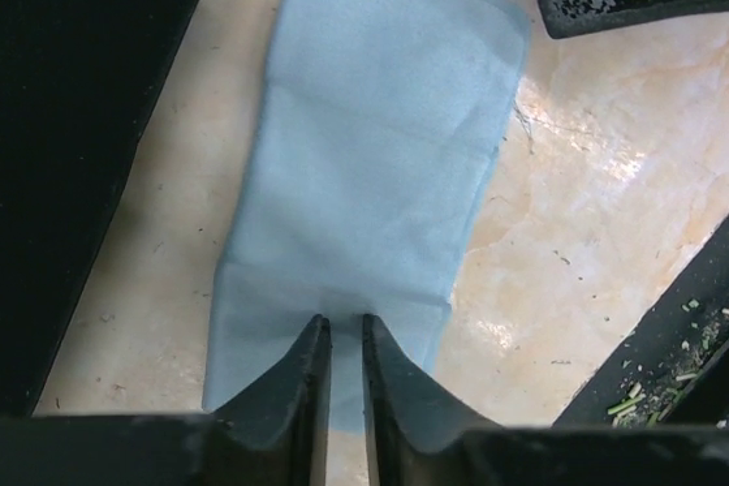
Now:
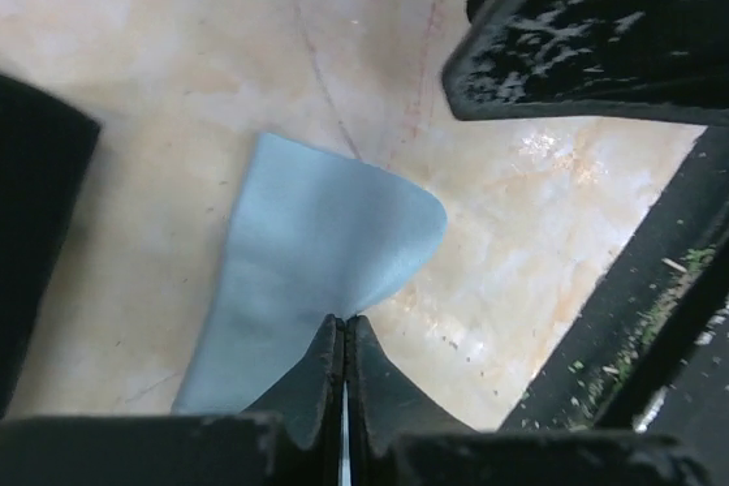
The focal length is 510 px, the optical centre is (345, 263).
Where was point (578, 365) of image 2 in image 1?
[694, 304]
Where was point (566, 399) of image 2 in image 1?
[676, 342]
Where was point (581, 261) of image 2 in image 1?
[721, 175]
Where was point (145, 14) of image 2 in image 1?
out of view
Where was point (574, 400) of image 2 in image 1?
[685, 344]
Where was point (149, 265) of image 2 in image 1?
[240, 143]
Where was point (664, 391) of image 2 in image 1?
out of view
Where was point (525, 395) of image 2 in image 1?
[632, 332]
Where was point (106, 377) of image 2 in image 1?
[183, 266]
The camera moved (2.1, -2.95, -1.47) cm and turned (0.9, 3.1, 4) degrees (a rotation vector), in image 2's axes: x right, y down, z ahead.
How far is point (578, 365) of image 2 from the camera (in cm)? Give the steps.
In image 1: (694, 304)
Lens distortion: small
Without the rotation = (694, 304) rotated by (-0.9, -3.1, -4) degrees = (657, 288)
Parallax in x = 657 - 578 = 79 px
Pixels from centre = 657 - 345 = 312 px
Depth = (focal length × move right - pixels from centre × move ahead) / parallax = (510 × 2.1 - 312 × (-1.47)) / 79 = (1071 - (-458.64)) / 79 = 1529.64 / 79 = 19.4 cm
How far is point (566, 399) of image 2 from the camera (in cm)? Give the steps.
In image 1: (676, 342)
Lens distortion: small
Without the rotation = (676, 342) rotated by (-0.9, -3.1, -4) degrees = (644, 326)
Parallax in x = 644 - 566 = 78 px
Pixels from centre = 644 - 345 = 299 px
Depth = (focal length × move right - pixels from centre × move ahead) / parallax = (510 × 2.1 - 299 × (-1.47)) / 78 = (1071 - (-439.53)) / 78 = 1510.53 / 78 = 19.4 cm
